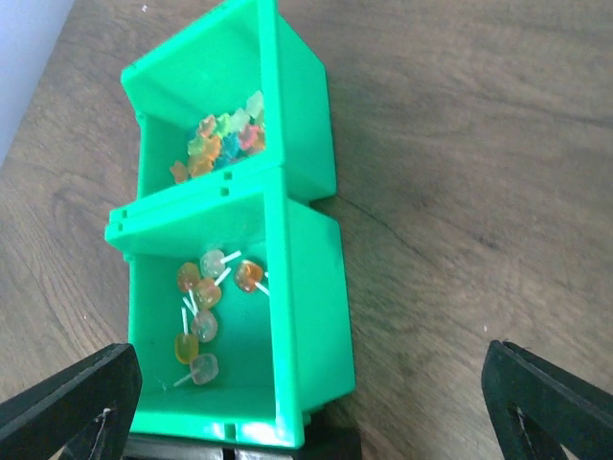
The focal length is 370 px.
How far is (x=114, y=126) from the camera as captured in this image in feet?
1.392

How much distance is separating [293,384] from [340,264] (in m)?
0.092

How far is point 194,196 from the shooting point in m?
0.203

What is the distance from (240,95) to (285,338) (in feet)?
0.699

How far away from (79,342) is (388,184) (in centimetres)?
34.7

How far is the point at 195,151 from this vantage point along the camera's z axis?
318 mm

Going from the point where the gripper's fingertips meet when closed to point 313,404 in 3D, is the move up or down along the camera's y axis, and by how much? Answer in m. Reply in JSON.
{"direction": "down", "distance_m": 0.047}

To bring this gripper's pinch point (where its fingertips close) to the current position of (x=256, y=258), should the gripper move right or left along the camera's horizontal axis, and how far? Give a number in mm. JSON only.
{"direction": "left", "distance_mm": 36}

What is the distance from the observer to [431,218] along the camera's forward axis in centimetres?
21.2

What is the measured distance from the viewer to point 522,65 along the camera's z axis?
0.202 m

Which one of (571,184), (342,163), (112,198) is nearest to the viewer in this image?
(571,184)

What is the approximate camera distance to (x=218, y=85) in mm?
287

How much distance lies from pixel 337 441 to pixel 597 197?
17.1cm

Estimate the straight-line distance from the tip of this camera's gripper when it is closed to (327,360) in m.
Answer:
0.103

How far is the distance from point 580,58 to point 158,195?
0.239 meters

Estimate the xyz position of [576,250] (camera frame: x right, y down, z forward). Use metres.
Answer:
(0.127, 0.010, 0.173)

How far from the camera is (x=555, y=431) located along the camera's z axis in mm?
68

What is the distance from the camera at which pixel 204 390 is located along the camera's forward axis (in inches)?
9.97

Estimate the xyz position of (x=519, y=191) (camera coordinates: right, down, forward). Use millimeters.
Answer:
(111, -20, 191)

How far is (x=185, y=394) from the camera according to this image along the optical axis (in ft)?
0.813

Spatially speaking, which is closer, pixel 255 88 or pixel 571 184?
pixel 571 184

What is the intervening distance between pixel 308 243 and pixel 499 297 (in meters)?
0.100

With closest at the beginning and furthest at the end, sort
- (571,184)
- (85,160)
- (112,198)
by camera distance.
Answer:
(571,184) < (112,198) < (85,160)

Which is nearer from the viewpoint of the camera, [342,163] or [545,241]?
[545,241]

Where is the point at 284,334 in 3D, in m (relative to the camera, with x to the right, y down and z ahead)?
(-0.008, 0.044, 0.157)

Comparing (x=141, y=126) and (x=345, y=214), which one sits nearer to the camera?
(x=345, y=214)

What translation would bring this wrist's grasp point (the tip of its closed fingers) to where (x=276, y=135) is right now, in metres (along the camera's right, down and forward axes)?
(-0.015, -0.080, 0.086)
